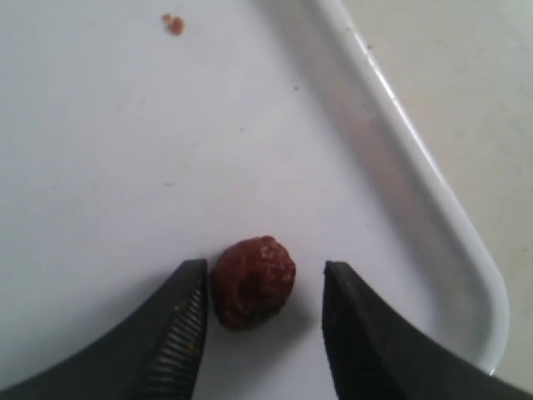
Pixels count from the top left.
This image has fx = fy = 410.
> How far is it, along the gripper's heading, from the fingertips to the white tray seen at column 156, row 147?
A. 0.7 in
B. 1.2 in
A. 0.7 in
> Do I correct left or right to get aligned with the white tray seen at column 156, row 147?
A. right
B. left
B. left
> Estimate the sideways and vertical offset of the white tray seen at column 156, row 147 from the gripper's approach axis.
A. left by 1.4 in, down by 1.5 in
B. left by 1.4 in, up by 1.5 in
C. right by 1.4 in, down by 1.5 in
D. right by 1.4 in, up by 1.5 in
B. left by 1.4 in, up by 1.5 in
